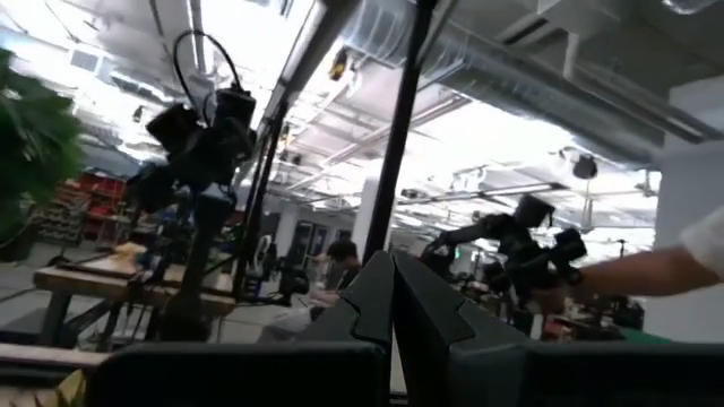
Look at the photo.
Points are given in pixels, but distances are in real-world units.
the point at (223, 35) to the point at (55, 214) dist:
3.30 meters.
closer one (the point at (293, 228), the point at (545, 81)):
The point at (545, 81).
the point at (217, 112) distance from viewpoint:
0.55 meters.
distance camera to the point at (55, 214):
4.50 meters.
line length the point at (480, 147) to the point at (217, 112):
3.92 meters.
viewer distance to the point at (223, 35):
3.23 meters.
